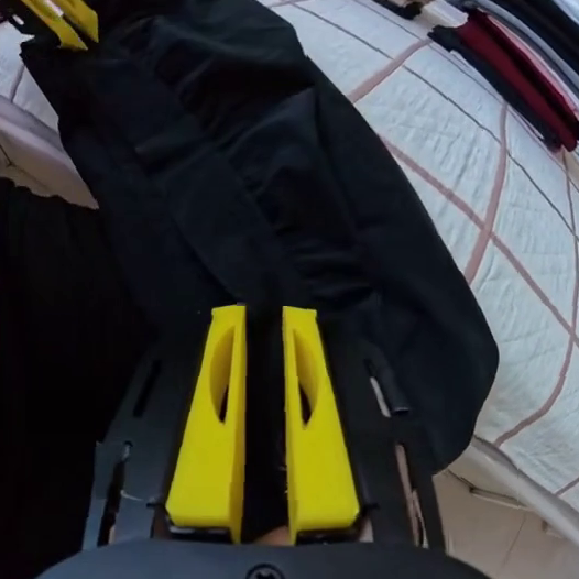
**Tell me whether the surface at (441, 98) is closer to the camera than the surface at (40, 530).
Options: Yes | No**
No

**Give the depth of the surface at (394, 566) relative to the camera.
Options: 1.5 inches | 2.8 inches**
1.5 inches

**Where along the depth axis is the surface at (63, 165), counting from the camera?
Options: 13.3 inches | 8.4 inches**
13.3 inches

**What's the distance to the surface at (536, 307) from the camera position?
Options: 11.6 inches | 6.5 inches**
11.6 inches

